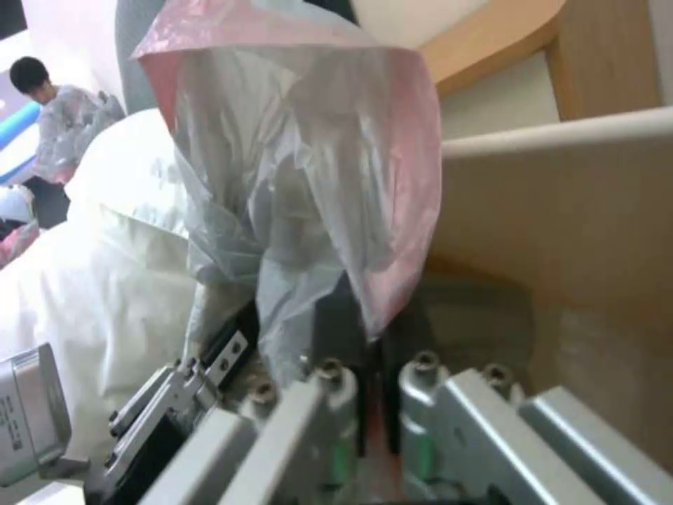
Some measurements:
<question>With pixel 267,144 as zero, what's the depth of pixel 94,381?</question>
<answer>About 274 mm.</answer>
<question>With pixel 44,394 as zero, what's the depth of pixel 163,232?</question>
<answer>About 314 mm.</answer>
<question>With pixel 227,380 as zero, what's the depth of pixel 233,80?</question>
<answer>About -68 mm.</answer>
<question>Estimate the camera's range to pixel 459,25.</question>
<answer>About 601 mm.</answer>
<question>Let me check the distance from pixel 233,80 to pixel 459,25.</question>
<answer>About 594 mm.</answer>
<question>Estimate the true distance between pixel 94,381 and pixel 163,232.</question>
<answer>About 158 mm.</answer>
